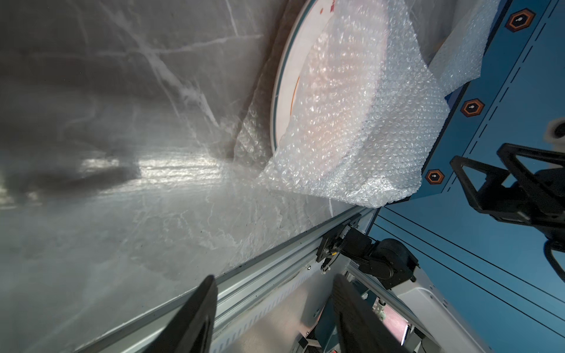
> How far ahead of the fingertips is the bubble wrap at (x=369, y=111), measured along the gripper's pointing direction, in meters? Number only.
0.180
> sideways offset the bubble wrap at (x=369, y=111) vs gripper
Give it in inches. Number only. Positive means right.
+4.4
